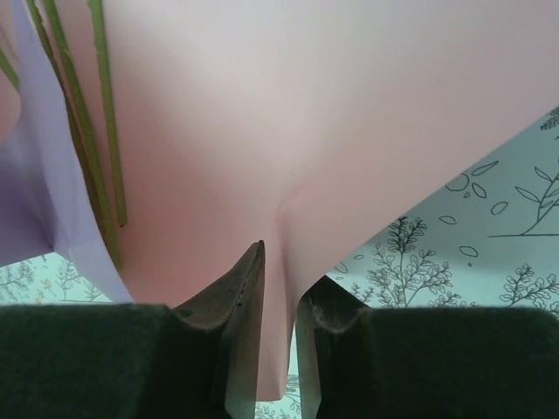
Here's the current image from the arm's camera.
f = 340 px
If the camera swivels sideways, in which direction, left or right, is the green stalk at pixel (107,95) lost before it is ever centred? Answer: right
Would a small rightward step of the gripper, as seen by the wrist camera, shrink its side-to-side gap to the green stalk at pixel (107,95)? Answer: no
